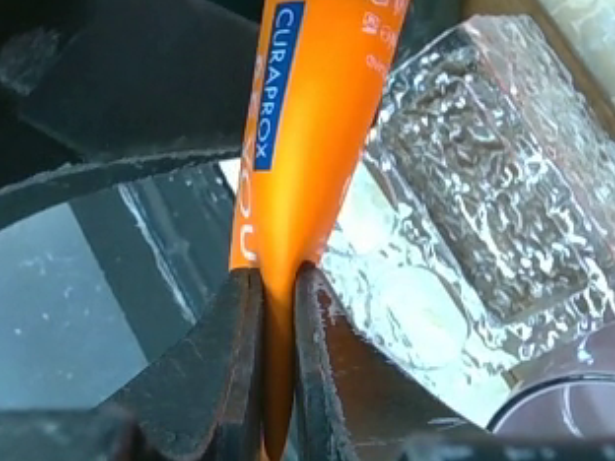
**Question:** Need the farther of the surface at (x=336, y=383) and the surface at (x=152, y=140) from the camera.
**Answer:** the surface at (x=152, y=140)

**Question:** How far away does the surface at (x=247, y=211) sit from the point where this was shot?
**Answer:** approx. 0.14 m

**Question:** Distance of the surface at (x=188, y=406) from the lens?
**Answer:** approx. 0.08 m

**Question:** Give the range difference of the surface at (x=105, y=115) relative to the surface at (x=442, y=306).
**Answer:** approx. -0.10 m

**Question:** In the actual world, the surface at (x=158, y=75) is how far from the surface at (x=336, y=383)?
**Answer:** approx. 0.10 m

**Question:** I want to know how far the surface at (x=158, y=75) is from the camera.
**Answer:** approx. 0.17 m

